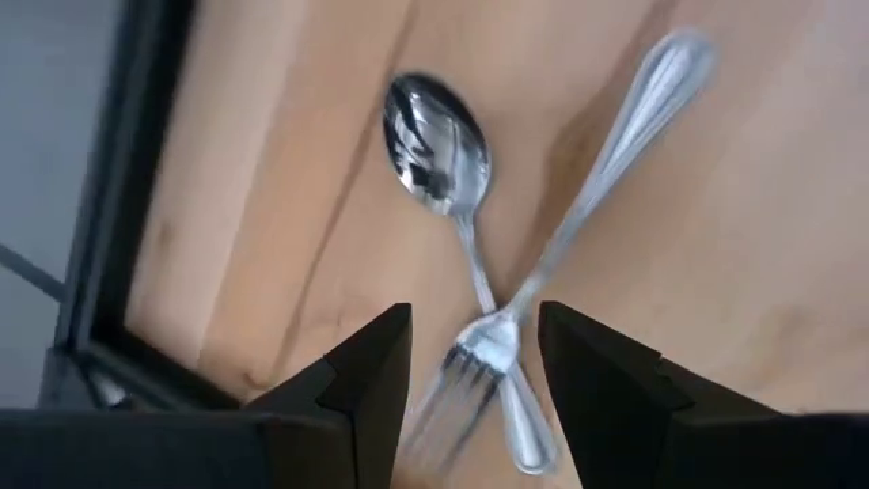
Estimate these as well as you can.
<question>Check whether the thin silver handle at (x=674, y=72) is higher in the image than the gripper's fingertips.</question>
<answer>Yes.</answer>
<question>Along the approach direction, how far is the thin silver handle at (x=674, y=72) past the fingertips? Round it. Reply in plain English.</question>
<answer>Along where the gripper points, the separation between its tips and the thin silver handle at (x=674, y=72) is 8 cm.</answer>
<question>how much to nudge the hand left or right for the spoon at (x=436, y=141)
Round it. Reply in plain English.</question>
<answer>The left/right gap between the gripper fingers and the spoon at (x=436, y=141) measures 1 cm to the left.</answer>
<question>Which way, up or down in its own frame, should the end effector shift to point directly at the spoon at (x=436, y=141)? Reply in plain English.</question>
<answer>In gripper coordinates, the vertical direction toward the spoon at (x=436, y=141) is up.</answer>
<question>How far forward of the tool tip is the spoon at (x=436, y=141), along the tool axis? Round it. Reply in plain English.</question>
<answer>Only counting the approach direction, the spoon at (x=436, y=141) is forward of the fingertip plane by 7 cm.</answer>
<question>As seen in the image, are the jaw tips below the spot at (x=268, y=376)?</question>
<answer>No.</answer>
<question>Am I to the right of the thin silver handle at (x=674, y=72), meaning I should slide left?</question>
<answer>No</answer>
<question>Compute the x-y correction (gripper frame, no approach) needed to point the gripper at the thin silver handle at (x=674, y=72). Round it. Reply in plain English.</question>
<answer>To center the thin silver handle at (x=674, y=72) on the tool axis, the gripper moves 8 cm to the right and 6 cm up.</answer>
